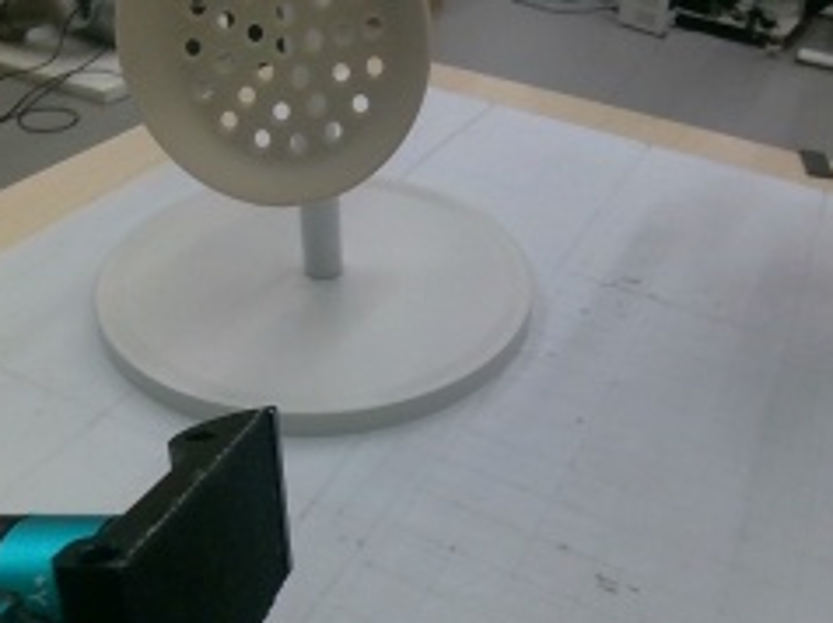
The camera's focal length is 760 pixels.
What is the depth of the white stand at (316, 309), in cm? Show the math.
Actual span: about 19.8 cm
Opposite edges: (103, 323), (533, 296)
Span in the image = sqrt((533 - 103)^2 + (323 - 296)^2) = 431 px
Depth = focal length * actual span / span in the image = 760 * 19.8 / 431 = 34.9 cm
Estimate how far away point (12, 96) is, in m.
1.962
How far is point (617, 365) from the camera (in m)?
0.363
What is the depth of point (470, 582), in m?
0.267
